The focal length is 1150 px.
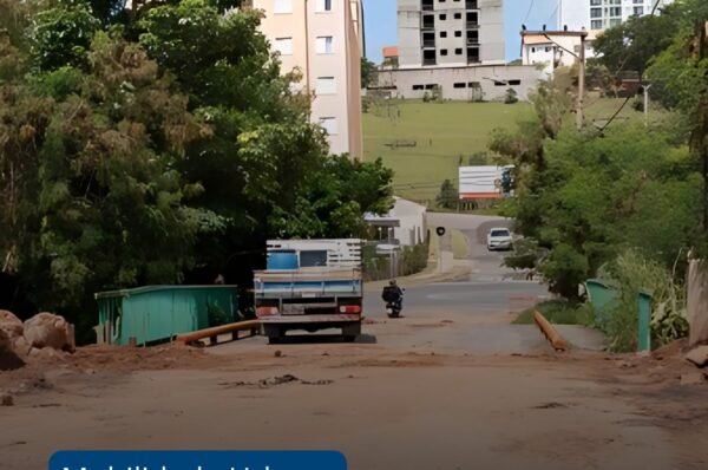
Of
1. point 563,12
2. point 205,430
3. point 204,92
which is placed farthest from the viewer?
point 563,12

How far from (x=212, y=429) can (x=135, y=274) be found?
709 inches

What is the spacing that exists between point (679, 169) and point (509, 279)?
4417cm

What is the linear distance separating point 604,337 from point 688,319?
17.9 ft

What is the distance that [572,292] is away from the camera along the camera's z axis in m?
39.0

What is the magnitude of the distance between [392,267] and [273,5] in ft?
59.6

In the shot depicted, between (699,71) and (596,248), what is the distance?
1391cm

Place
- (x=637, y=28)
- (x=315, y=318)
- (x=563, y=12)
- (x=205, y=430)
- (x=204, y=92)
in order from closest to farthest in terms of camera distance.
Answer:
1. (x=205, y=430)
2. (x=315, y=318)
3. (x=204, y=92)
4. (x=637, y=28)
5. (x=563, y=12)

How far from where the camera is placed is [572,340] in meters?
25.9

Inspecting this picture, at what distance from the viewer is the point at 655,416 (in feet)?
40.7

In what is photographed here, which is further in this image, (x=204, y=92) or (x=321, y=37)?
(x=321, y=37)

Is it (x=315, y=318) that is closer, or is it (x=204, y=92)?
(x=315, y=318)

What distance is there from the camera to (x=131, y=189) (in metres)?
27.5

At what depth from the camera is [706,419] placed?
12.0 metres

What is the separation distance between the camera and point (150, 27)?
32156mm

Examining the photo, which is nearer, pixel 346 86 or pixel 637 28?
pixel 637 28

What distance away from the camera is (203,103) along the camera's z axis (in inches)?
1346

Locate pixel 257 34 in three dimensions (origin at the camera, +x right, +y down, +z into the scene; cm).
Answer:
(-286, -594, 3416)

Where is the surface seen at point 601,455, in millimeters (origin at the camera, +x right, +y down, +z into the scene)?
(2103, 1872, 9781)

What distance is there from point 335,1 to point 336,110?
687 cm

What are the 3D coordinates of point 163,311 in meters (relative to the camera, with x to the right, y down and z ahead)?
(-4.34, 1.73, 26.20)

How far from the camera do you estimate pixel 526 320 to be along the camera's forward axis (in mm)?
35844

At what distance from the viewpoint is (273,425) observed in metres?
11.5
